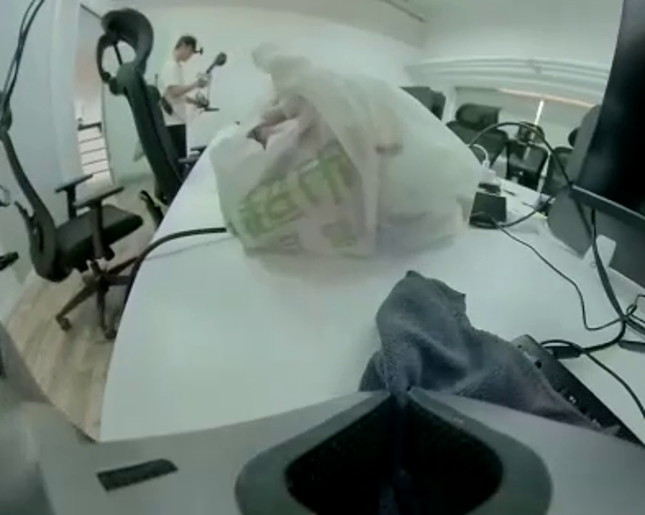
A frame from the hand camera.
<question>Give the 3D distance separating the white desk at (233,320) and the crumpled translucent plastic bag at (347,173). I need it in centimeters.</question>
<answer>Estimated: 14.8 centimeters.</answer>
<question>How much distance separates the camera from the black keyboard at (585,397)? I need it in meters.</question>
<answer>Roughly 0.076 meters.</answer>
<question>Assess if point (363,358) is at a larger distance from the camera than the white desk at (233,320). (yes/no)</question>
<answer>No</answer>
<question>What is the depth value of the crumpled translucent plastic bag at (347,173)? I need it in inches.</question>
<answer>About 8.3 inches.</answer>
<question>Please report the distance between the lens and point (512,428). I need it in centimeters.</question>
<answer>Roughly 4.9 centimeters.</answer>
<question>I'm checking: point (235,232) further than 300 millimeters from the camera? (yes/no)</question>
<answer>No</answer>
